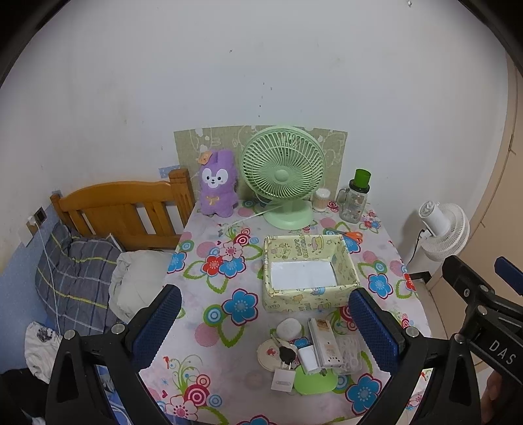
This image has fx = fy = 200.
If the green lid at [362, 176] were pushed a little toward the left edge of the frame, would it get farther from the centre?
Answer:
No
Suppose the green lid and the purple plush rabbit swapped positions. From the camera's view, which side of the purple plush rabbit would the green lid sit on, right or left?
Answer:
Left
